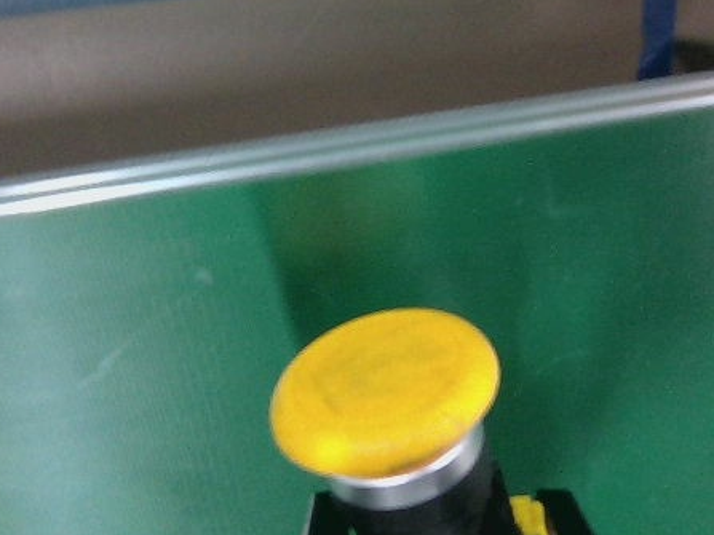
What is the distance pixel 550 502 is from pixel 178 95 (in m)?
0.145

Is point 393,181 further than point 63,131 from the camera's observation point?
No

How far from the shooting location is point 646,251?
6.54 inches

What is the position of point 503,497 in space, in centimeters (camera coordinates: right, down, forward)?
(2.9, 4.5, 14.4)

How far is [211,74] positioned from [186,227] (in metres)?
0.064

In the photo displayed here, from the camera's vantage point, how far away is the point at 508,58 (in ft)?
0.702

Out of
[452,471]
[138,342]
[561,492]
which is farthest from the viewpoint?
[138,342]

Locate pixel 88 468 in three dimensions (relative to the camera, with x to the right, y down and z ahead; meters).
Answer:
(-0.064, 0.048, 0.180)

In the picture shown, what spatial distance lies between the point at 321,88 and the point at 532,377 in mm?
100

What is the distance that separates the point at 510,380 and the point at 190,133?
0.371 ft

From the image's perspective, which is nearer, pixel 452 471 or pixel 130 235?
pixel 452 471

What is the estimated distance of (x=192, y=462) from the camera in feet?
0.595

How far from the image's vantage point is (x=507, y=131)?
0.527 ft

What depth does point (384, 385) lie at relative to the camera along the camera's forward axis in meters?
0.138

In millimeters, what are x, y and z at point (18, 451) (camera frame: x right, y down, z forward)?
(-79, 43, 177)

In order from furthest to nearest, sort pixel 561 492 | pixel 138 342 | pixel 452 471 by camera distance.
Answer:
1. pixel 138 342
2. pixel 561 492
3. pixel 452 471

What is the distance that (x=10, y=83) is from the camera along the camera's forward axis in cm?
20.7

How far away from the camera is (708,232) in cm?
16.5

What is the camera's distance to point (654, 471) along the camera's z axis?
0.185 m

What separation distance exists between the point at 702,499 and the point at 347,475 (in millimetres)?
112

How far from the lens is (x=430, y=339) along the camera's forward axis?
0.474ft

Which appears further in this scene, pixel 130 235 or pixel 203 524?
pixel 203 524
